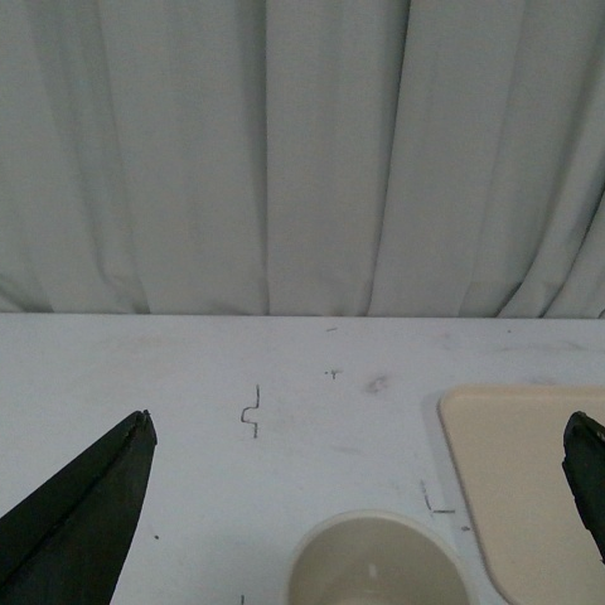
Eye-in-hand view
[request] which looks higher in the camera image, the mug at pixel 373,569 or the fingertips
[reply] The fingertips are higher in the camera image.
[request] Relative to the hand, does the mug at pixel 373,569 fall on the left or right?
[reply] Right for the mug at pixel 373,569.
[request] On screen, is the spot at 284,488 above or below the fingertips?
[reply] The spot at 284,488 appears below the fingertips in the image.
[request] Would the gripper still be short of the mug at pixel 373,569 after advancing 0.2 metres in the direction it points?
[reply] no
